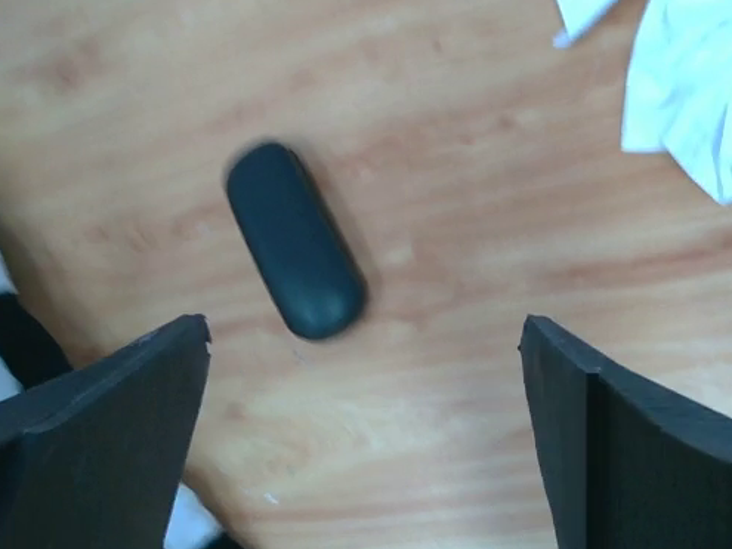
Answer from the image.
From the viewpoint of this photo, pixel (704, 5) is 35.0 cm away.
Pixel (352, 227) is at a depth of 47.2 cm.
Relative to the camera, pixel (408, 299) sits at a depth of 44.6 cm.
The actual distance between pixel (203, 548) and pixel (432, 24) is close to 40.9 cm.
